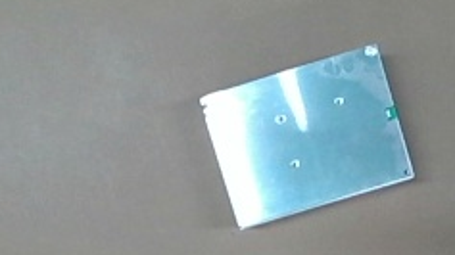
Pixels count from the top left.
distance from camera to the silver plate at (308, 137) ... 53 centimeters
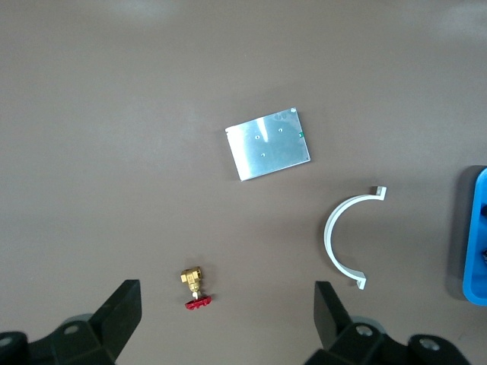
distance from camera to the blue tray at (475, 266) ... 56 centimeters
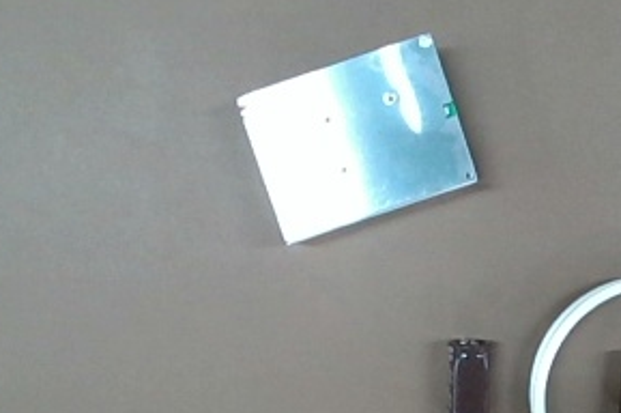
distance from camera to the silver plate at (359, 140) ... 53 centimeters
